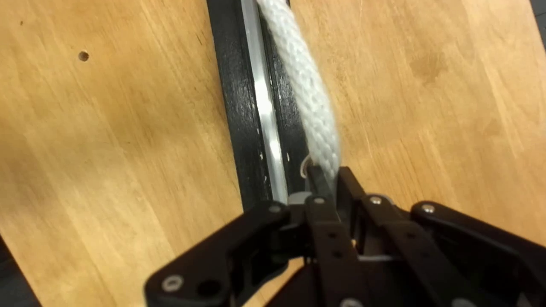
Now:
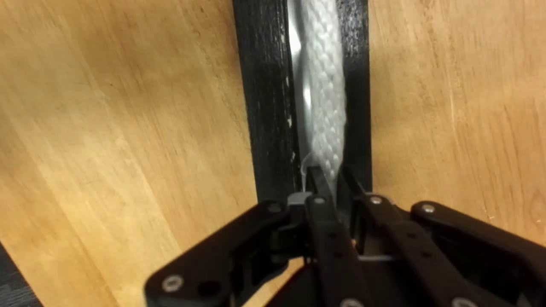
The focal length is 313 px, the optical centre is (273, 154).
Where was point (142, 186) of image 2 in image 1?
[150, 217]
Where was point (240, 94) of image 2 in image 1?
[224, 143]
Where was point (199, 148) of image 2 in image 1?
[195, 184]
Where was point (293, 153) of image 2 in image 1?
[265, 177]
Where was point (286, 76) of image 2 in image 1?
[257, 128]
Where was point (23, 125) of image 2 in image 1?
[56, 177]
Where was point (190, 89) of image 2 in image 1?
[187, 142]
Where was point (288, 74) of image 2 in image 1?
[258, 126]
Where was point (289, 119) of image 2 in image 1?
[261, 154]
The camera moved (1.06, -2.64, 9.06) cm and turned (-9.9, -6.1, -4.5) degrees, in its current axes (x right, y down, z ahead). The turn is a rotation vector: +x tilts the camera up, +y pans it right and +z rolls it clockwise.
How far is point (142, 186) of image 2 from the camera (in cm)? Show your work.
Same point in image 1: (150, 217)
Lens distortion: small
With the camera's turn undone = (150, 217) rotated by (9.9, 6.1, 4.5) degrees = (187, 153)
Parallax in x = 187 - 142 = 45 px
Pixels from centre = 187 - 273 = -86 px
Depth = (focal length * move right - pixels from centre * move ahead) / parallax = (313 * 1.06 - (-86) * 9.06) / 45 = (331.78 - (-779.16)) / 45 = 1110.94 / 45 = 24.7 cm
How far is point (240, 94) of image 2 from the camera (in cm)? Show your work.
Same point in image 1: (224, 143)
Lens distortion: small
With the camera's turn undone = (224, 143) rotated by (9.9, 6.1, 4.5) degrees = (260, 86)
Parallax in x = 260 - 240 = 20 px
Pixels from centre = 260 - 273 = -13 px
Depth = (focal length * move right - pixels from centre * move ahead) / parallax = (313 * 1.06 - (-13) * 9.06) / 20 = (331.78 - (-117.78)) / 20 = 449.56 / 20 = 22.5 cm
